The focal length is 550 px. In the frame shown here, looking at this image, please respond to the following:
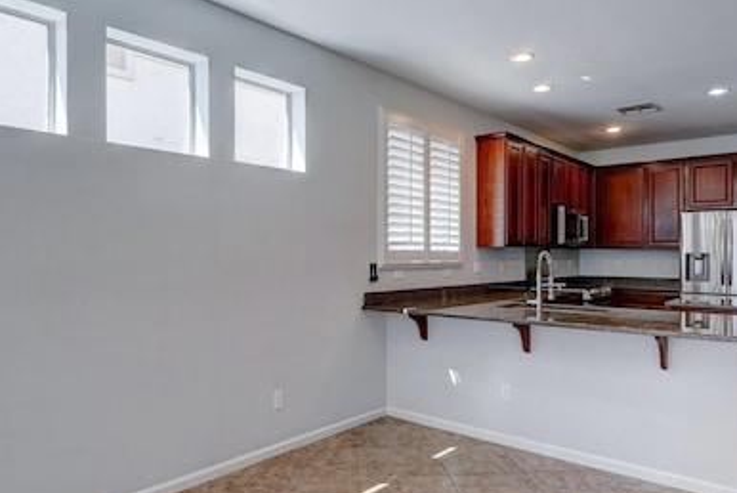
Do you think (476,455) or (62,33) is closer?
(62,33)

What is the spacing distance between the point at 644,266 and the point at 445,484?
524cm

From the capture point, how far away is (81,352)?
2.65 meters

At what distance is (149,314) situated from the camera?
2.91 metres

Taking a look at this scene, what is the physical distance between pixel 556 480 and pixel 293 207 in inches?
92.2

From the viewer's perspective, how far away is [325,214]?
3897mm

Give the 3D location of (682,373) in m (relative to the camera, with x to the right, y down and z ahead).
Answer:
(1.78, 0.72, 3.12)

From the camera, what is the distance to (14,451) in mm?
2417

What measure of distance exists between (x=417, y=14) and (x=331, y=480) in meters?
2.78

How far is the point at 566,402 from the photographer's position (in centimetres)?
357

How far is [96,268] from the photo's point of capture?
2706 mm

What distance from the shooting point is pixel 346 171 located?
4.06 meters

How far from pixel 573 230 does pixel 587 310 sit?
2950 millimetres

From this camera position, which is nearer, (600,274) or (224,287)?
(224,287)

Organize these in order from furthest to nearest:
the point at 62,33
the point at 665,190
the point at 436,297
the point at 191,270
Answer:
the point at 665,190
the point at 436,297
the point at 191,270
the point at 62,33

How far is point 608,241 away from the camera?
7.03 meters

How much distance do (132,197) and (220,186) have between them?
0.54 m

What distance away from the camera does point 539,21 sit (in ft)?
11.1

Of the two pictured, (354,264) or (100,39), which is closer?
(100,39)

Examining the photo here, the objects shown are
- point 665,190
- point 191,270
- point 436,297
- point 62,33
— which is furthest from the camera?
point 665,190

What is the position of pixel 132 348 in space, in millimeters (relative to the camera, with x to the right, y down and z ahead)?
(-1222, 531, 2837)

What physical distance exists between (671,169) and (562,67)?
10.5ft

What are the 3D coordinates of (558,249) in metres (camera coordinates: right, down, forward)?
(2.47, 0.04, 7.18)
